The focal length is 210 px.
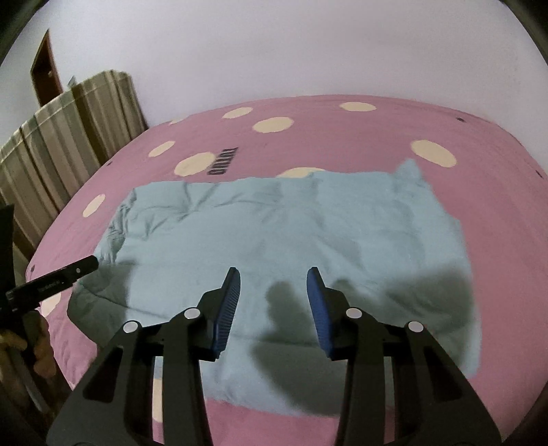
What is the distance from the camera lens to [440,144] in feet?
1.131

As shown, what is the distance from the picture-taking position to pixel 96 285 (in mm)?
200

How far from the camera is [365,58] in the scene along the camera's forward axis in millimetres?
508

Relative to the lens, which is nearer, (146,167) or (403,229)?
(403,229)

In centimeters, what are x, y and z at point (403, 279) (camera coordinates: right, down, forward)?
(10.7, 4.6, 15.0)

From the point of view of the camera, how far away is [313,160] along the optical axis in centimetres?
36.8

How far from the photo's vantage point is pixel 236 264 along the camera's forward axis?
0.193m

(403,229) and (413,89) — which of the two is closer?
(403,229)

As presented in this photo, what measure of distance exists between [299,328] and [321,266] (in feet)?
0.192

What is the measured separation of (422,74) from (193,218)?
2.713ft

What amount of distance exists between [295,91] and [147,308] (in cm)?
79.6

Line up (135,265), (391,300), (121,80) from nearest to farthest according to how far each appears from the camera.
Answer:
1. (391,300)
2. (135,265)
3. (121,80)

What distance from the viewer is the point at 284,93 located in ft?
2.285

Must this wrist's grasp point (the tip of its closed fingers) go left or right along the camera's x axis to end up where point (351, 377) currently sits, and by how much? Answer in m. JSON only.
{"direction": "right", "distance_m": 0.022}

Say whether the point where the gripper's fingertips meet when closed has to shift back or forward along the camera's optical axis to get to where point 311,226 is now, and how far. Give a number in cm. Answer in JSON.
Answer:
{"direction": "forward", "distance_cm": 8.1}

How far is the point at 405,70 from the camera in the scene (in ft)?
1.575

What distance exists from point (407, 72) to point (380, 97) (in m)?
0.159

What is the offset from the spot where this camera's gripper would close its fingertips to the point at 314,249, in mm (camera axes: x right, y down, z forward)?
(36, -13, 62)

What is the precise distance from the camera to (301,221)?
0.216m

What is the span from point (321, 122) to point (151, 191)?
16.05 inches

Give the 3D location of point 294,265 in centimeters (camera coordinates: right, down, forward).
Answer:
(1.7, 3.5, 18.3)

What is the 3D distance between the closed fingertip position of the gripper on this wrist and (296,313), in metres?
0.041

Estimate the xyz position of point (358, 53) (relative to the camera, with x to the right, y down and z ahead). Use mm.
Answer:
(280, -574, 501)

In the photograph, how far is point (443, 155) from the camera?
1.042 feet

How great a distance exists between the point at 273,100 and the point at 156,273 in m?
0.711

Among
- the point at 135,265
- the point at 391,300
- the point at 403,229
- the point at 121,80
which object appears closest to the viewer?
the point at 391,300

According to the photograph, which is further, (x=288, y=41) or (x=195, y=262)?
(x=288, y=41)
